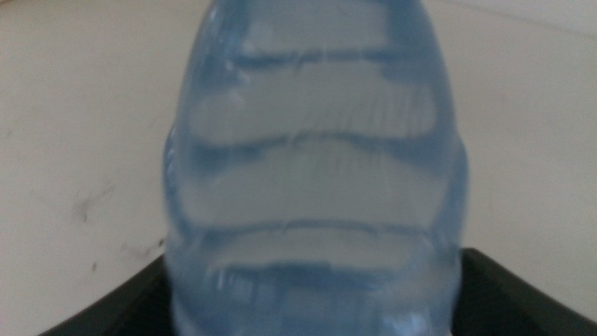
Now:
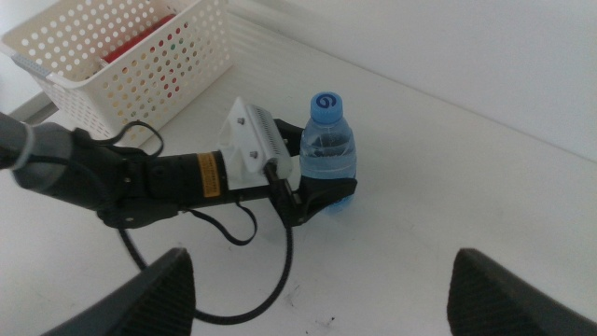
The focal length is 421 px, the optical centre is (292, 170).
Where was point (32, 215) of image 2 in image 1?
out of view
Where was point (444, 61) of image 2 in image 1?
out of view
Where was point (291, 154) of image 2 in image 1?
out of view
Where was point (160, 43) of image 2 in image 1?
out of view
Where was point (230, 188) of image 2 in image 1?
moved
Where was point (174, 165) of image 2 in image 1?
moved
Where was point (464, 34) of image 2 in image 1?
out of view
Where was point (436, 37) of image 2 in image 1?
out of view
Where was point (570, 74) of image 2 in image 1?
out of view
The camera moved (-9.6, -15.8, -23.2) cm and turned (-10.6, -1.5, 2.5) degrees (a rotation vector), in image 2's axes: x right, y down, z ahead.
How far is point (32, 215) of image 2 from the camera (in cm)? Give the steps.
In image 1: out of view, so can't triangulate
Estimated depth ≈ 54.2 cm
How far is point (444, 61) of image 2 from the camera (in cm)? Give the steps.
In image 1: out of view, so can't triangulate
Estimated depth ≈ 58.6 cm
